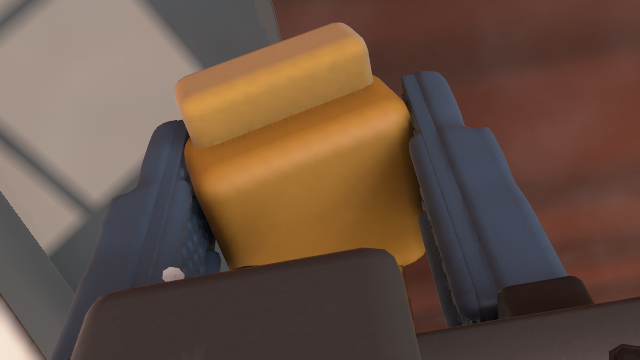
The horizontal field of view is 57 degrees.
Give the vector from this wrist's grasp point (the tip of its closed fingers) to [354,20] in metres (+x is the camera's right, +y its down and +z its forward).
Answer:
(0.015, -0.039, 0.025)

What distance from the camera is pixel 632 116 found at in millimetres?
209

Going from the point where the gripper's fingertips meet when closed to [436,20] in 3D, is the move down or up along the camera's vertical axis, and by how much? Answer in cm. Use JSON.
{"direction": "up", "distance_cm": 4.0}

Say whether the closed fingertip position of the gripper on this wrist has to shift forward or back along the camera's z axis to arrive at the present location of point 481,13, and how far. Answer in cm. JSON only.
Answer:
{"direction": "forward", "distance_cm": 2.6}

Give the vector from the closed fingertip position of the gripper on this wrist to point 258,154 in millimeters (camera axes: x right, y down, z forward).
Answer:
(-9, 5, -32)

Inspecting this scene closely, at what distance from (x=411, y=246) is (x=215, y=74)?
66 mm

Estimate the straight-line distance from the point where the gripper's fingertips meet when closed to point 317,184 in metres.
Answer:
0.030

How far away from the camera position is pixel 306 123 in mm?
130

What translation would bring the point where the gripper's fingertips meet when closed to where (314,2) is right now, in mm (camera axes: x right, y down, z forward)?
(2, -44, 21)

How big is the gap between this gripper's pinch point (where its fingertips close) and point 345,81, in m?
0.028

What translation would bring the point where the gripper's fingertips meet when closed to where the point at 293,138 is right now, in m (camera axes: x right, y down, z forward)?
(-0.002, 0.002, -0.030)

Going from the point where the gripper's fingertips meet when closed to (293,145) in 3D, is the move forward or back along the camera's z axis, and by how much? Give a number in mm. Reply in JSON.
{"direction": "back", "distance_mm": 32}

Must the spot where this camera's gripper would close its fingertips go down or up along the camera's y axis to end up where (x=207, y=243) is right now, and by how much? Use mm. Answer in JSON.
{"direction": "down", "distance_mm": 26}

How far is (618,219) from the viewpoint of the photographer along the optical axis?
0.239 meters

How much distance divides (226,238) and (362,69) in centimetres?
4.9

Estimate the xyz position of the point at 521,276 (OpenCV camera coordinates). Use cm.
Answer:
(3.1, 1.5, 8.9)

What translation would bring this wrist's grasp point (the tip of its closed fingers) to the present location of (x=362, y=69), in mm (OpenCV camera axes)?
(14, -15, -24)

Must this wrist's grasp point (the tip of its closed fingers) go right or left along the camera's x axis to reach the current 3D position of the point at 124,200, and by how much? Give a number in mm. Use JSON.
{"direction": "left", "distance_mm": 38}

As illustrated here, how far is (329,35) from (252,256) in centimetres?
5.4

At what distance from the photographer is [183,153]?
0.140m
